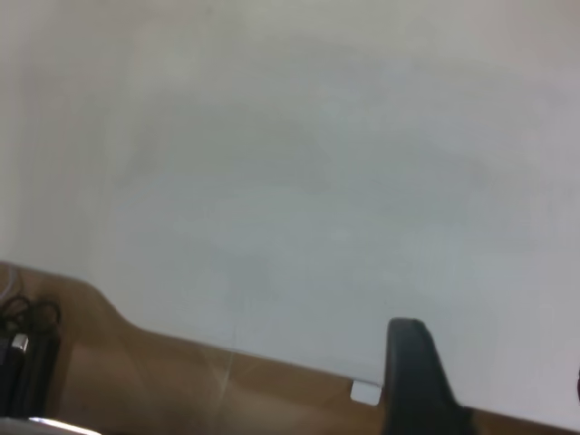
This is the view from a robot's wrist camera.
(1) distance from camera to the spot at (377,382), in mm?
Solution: approximately 399 millimeters
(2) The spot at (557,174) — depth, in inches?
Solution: approximately 17.5 inches
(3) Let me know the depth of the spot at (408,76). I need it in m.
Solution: approximately 0.473 meters
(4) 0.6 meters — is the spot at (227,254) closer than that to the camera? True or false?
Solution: true
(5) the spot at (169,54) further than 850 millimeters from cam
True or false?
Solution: false
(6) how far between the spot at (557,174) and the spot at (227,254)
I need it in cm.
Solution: approximately 27.0 centimeters
